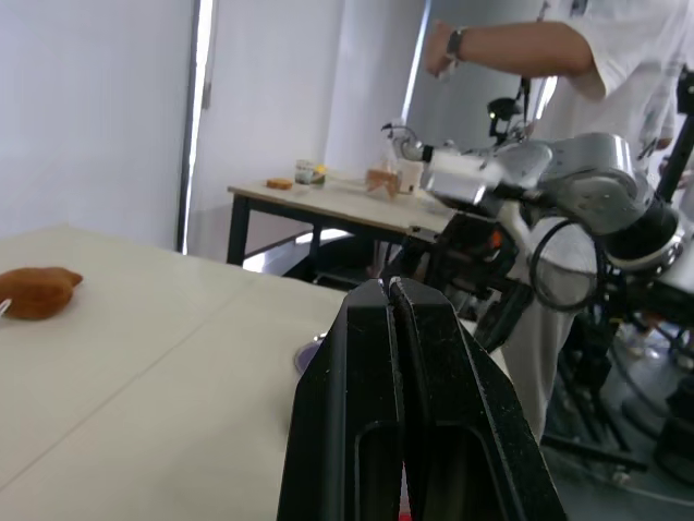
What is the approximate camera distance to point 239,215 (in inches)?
51.49

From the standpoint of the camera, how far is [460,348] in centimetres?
6.8

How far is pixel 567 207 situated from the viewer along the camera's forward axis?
329 mm

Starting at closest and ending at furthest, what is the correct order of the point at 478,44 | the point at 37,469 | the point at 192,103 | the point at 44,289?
the point at 37,469
the point at 44,289
the point at 478,44
the point at 192,103

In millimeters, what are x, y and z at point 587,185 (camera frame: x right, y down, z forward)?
(178, -55, 314)

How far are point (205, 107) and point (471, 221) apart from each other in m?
1.134

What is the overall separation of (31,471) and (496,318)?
1.114 ft

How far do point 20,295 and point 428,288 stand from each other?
0.508 m

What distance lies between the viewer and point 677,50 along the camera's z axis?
866 millimetres

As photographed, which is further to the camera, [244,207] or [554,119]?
[244,207]

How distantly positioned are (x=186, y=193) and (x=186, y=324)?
0.802 meters

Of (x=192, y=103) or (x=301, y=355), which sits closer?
(x=301, y=355)

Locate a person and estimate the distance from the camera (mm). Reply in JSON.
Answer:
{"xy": [543, 48], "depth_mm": 853}

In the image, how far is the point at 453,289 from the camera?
1.026 ft

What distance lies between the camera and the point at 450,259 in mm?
312

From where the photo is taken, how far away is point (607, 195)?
1.034 feet

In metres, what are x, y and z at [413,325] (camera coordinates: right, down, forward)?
(0.011, 0.011, 0.071)

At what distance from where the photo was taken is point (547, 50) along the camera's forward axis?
85.3cm
